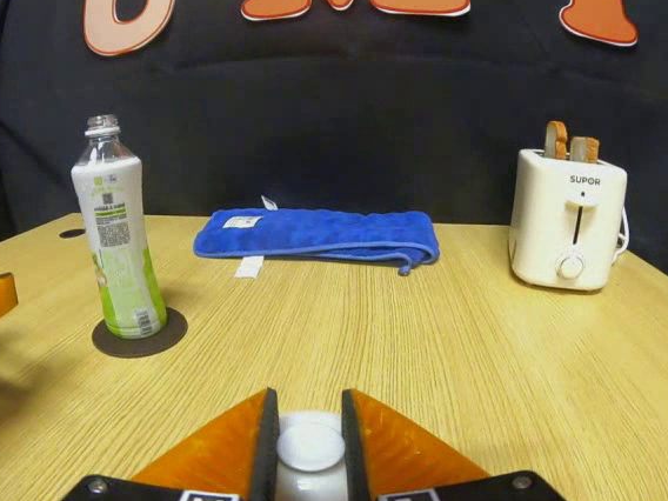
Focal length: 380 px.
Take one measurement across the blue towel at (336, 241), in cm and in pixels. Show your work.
Actual size ≈ 36.3 cm
Edge pixels: (197, 238), (438, 244)
Size in the image = √((438 − 197)² + (244 − 238)²) = 241 px
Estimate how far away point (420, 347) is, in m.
0.312
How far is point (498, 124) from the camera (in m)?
0.547
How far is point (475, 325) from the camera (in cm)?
34.1
